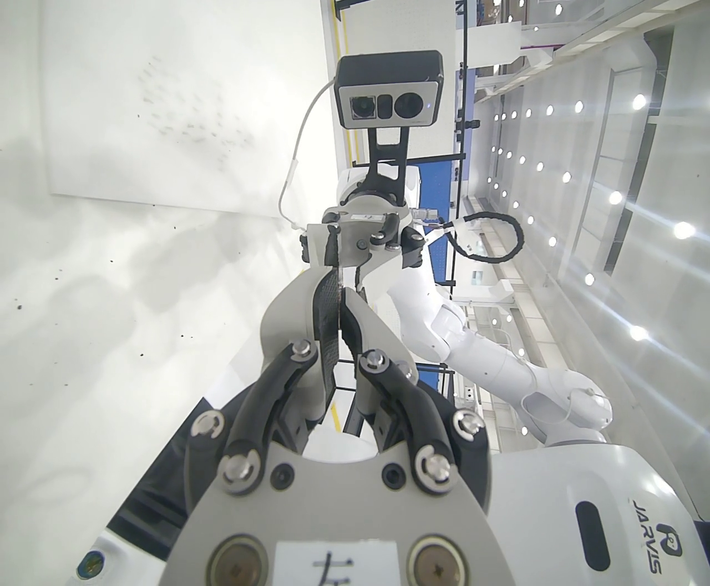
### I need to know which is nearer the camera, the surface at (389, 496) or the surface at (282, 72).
The surface at (389, 496).

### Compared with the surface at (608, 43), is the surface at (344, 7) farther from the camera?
No.

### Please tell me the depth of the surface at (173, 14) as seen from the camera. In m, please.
~0.203 m.

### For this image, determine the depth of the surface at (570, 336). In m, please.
~4.492 m.

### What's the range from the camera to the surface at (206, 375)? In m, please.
~0.290 m.

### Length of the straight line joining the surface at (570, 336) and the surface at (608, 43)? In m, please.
~4.377 m.

